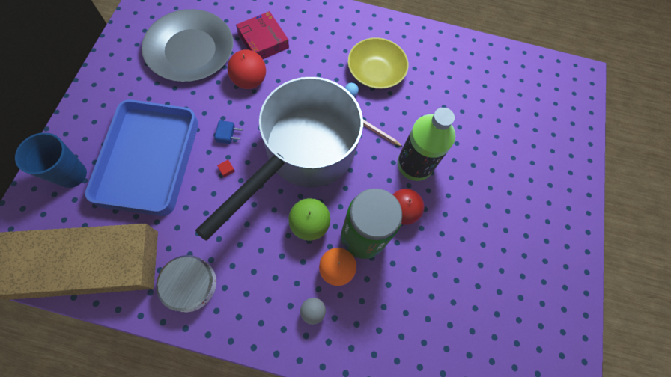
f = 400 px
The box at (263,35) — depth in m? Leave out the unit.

0.786

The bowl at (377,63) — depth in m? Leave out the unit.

0.809

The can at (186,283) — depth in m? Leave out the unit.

0.606

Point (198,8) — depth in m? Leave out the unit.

0.835

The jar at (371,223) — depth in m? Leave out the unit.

0.543

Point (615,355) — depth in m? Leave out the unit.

1.454

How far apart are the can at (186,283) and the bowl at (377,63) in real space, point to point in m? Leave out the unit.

0.550

